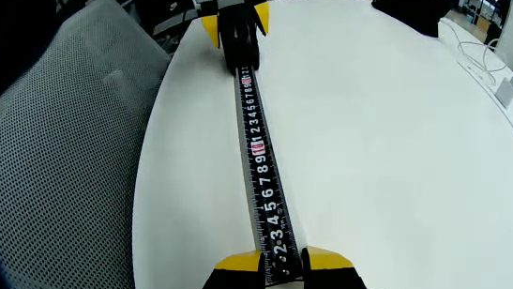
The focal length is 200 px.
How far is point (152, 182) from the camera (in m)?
0.165
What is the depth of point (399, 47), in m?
0.280
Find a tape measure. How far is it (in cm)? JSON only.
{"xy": [269, 217], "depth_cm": 13.1}
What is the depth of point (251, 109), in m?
0.190
